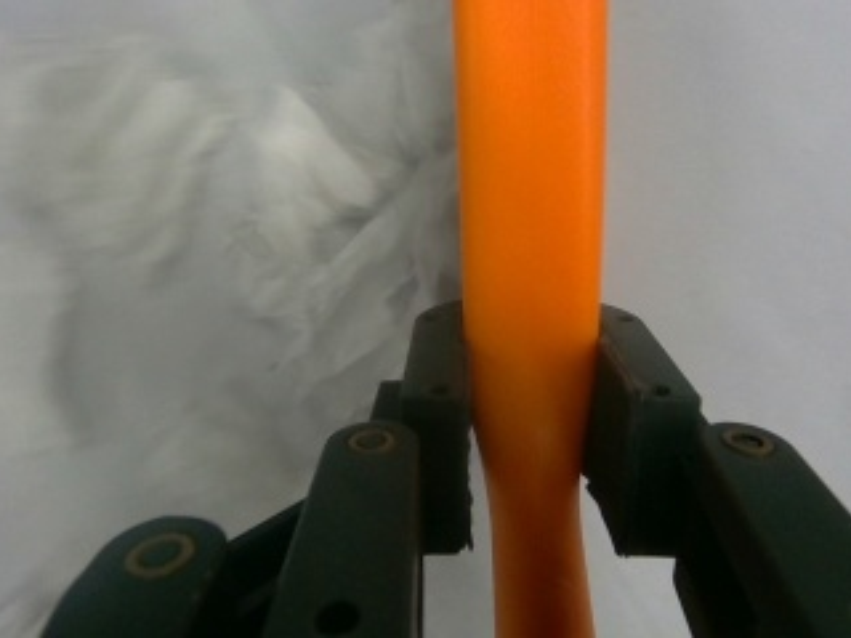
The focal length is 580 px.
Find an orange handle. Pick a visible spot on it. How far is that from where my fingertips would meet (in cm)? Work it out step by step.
Where the fingertips would meet: pixel (517, 363), depth: about 11.2 cm
Orange handle: pixel (530, 41), depth: about 7.7 cm
Forward = object depth - fingertip depth = 7.7 - 11.2 = -3.5 cm
Right of the fingertips: about -0.1 cm
Down from the fingertips: about -4.6 cm
Straight-line distance = sqrt(forward^2 + right^2 + down^2) = sqrt((-3.5)^2 + (-0.1)^2 + (-4.6)^2) = 5.8 cm
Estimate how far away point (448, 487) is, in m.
0.079
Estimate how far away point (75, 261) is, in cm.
14.6
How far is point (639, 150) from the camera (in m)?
0.159
